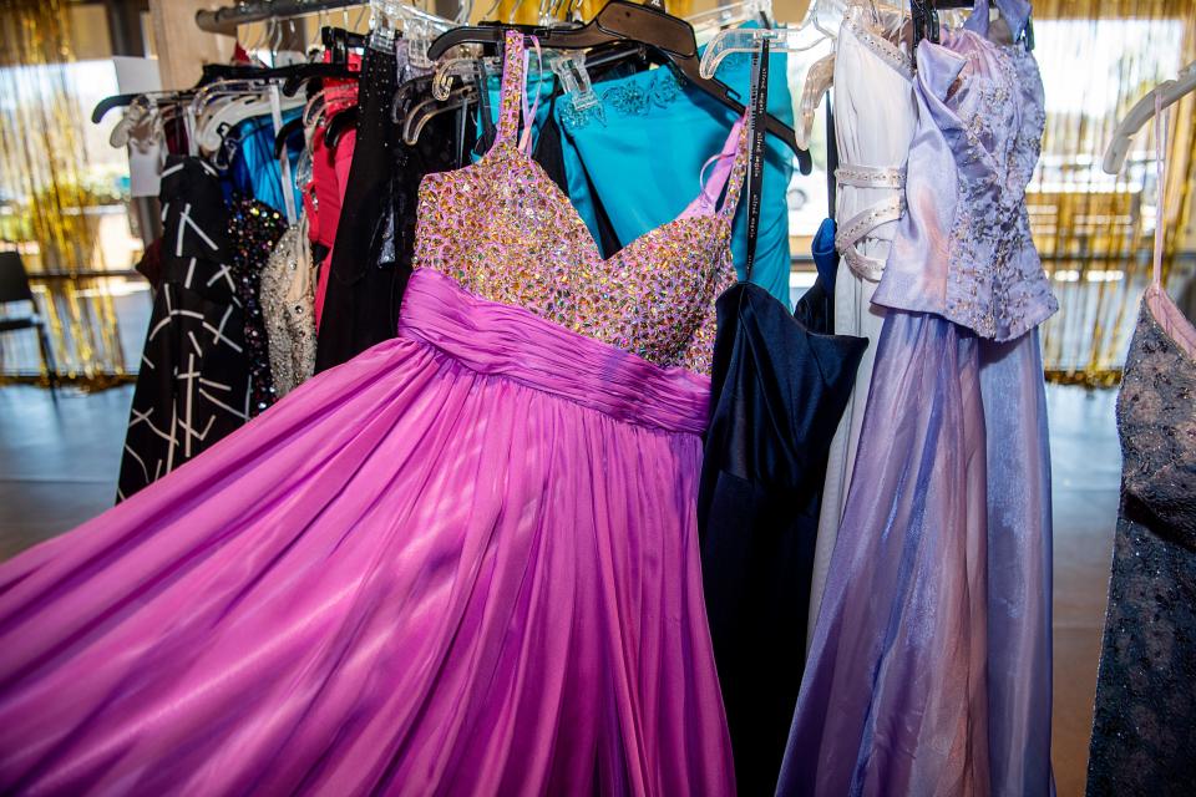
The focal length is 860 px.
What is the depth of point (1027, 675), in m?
0.952
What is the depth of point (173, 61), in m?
1.600
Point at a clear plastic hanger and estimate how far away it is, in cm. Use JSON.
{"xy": [434, 111], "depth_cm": 111.9}
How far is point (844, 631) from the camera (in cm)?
89.7
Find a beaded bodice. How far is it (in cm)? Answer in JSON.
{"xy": [563, 255], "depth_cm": 101.7}
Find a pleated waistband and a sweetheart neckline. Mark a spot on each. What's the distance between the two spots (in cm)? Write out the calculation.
Pleated waistband: pixel (551, 355), depth ≈ 97.9 cm
Sweetheart neckline: pixel (574, 211), depth ≈ 104.0 cm
Offset in the image plane ≈ 18.0 cm
Depth offset = 104.0 - 97.9 = 6.1 cm
Total distance = sqrt(offset in the image plane^2 + depth offset^2) = sqrt(18.0^2 + 6.1^2) = 19.0 cm
